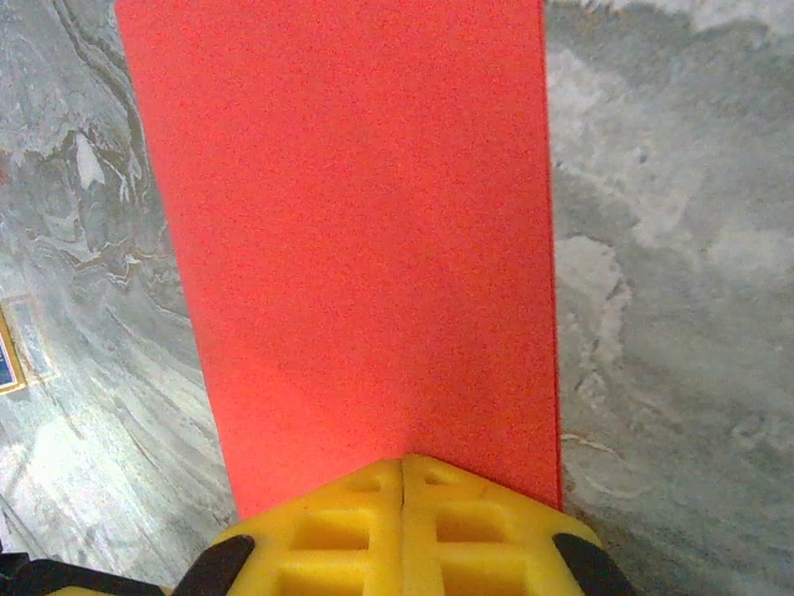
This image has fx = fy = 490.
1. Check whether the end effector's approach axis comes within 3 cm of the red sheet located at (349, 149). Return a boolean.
false
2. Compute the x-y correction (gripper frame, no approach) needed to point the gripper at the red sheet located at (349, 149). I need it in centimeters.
The gripper should go 1.0 cm to the left and 5.9 cm up.
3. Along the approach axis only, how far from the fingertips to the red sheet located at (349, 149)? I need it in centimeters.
1.8 cm in the pointing direction.
